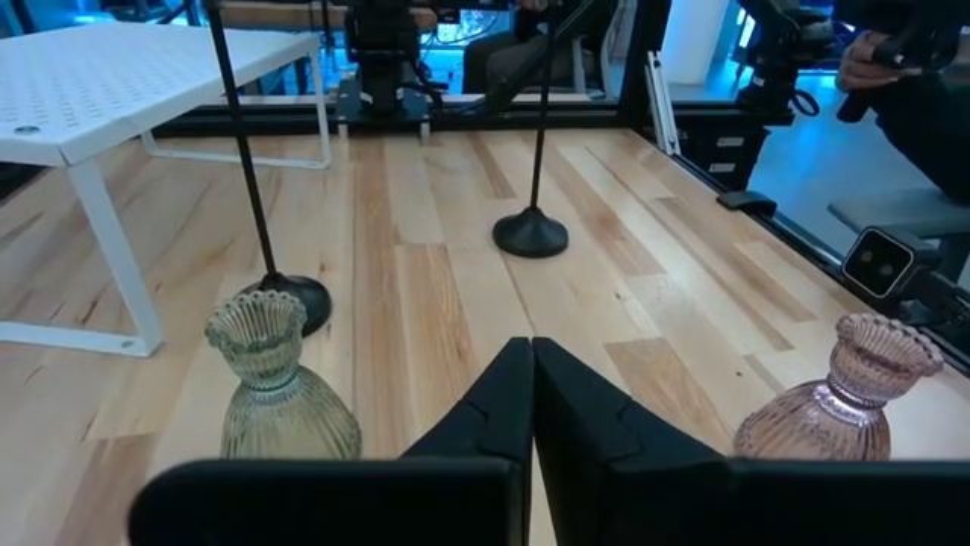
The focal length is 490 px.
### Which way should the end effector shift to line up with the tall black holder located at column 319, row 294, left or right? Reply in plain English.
The tall black holder located at column 319, row 294 lies to the gripper's left.

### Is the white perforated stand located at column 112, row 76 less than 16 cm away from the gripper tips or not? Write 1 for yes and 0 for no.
0

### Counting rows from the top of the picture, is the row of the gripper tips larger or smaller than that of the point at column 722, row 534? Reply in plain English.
The row number is smaller for the gripper tips.

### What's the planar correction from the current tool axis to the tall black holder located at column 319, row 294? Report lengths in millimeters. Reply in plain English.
To center the tall black holder located at column 319, row 294 on the tool axis, the gripper moves 131 mm to the left and 74 mm down.

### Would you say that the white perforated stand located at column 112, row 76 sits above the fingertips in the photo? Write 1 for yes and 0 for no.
1.

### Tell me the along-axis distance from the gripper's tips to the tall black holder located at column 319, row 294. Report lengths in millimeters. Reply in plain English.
For the fingertips to be even with the tall black holder located at column 319, row 294, the arm must advance 224 mm.

